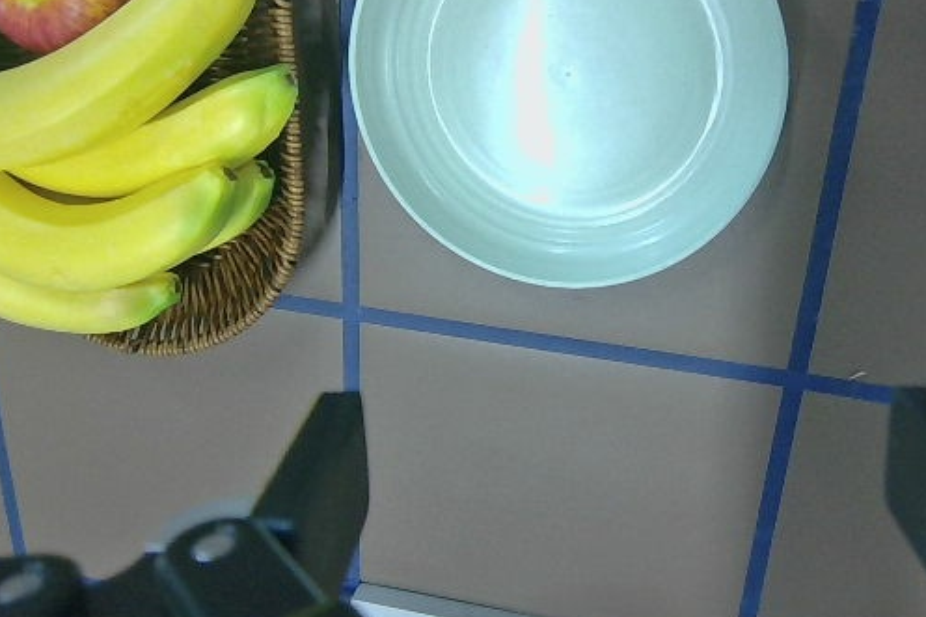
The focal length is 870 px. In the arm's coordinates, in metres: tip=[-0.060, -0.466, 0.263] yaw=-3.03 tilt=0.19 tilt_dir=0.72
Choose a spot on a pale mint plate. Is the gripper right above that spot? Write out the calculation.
Pale mint plate: pixel (571, 49)
Spot straight below the gripper: (686, 107)
Error right in the picture ≈ -0.054 m
Error up in the picture ≈ 0.025 m
Picture right, in the arm's axes = (cos(yaw), sin(yaw)) = (cos(-3.03), sin(-3.03)) = (-0.994, -0.111)
Picture up, in the arm's axes = (-sin(yaw), cos(yaw)) = (0.111, -0.994)
Move = error right × picture right + error up × picture up = -0.054 × (-0.994, -0.111) + 0.025 × (0.111, -0.994) = (0.056, -0.019) m
Target = tip + move = (-0.060, -0.466) + (0.056, -0.019) = (-0.004, -0.485) m
Distance to move = √(0.056² + (-0.019)²) = 0.059 m
Lined up (within 0.02 m)? 0.059 ≥ 0.02, so no
